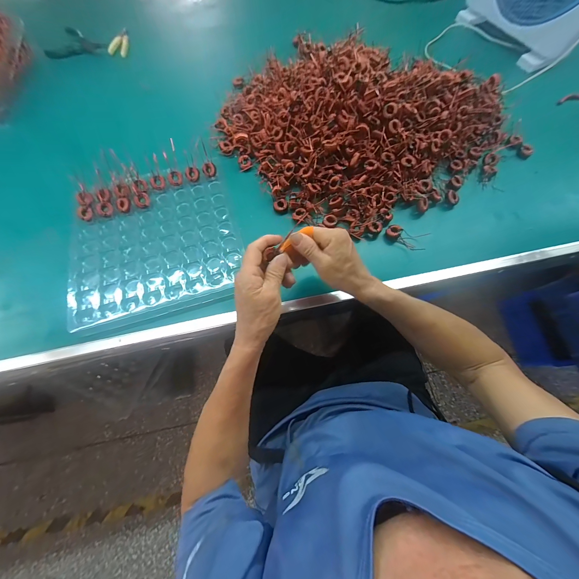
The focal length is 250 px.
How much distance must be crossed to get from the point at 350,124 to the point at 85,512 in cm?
140.8

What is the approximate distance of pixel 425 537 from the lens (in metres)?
0.16

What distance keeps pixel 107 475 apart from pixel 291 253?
1.12 m

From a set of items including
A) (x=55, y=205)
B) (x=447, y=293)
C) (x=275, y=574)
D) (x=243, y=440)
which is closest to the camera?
(x=275, y=574)

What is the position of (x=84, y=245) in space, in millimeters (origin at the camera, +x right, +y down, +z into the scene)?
(-360, -78, 431)

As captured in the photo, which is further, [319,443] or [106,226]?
[106,226]

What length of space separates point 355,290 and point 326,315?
2.333 feet

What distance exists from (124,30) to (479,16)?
37.62 inches

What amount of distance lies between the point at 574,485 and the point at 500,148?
56.0 centimetres

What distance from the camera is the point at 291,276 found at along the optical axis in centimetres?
32.7

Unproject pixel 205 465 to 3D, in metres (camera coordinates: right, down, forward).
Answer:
(-0.100, 0.209, 0.292)

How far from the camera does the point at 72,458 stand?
906 mm

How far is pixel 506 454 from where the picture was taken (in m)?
0.22

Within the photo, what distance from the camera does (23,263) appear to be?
429mm

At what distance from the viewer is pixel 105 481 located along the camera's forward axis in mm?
888

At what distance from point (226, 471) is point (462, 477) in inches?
10.02

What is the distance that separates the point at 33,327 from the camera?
0.38m

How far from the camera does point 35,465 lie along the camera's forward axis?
0.90 m

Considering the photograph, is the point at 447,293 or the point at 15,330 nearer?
the point at 15,330

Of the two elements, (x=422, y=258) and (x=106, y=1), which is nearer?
(x=422, y=258)

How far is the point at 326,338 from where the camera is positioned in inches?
40.61

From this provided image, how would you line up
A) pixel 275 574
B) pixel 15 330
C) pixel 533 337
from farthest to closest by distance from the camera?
1. pixel 533 337
2. pixel 15 330
3. pixel 275 574

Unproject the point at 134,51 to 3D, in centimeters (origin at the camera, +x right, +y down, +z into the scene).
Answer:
(-40.3, -61.8, 63.8)
